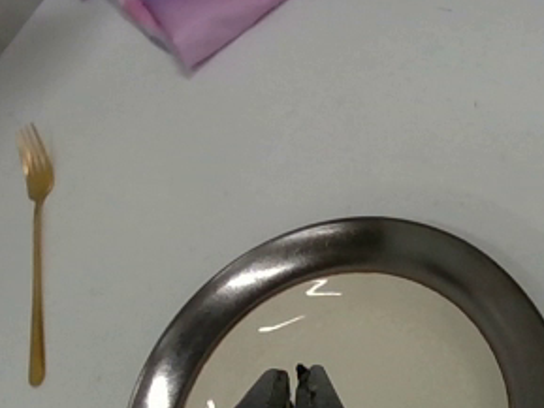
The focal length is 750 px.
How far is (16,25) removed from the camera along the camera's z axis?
0.724m

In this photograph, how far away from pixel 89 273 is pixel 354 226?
0.203 m

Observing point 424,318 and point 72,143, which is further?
point 72,143

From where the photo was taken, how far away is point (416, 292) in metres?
0.365

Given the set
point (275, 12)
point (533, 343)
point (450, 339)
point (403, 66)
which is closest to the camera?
point (533, 343)

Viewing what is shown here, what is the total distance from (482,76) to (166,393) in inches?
9.71

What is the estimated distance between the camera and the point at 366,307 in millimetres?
384

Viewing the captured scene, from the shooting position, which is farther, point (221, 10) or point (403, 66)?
point (221, 10)

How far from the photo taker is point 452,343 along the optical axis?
350 mm

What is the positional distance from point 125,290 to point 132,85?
0.178 metres

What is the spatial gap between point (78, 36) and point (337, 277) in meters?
0.370

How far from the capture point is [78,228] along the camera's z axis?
0.526m

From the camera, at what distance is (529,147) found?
385mm

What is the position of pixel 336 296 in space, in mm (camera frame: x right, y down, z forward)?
(35, 50, 396)

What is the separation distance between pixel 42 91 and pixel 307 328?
0.352 m

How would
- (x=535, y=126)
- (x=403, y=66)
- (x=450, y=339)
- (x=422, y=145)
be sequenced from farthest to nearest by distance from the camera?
1. (x=403, y=66)
2. (x=422, y=145)
3. (x=535, y=126)
4. (x=450, y=339)

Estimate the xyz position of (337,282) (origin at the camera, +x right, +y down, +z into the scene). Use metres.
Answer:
(0.035, 0.042, 0.393)

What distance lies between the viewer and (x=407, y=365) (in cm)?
35.8

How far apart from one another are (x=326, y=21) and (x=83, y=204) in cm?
21.0

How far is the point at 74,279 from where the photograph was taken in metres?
0.502

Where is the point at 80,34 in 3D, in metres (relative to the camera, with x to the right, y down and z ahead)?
(-0.159, -0.139, 0.651)

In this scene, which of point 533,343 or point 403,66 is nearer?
point 533,343

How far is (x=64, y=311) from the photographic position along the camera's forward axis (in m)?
0.491
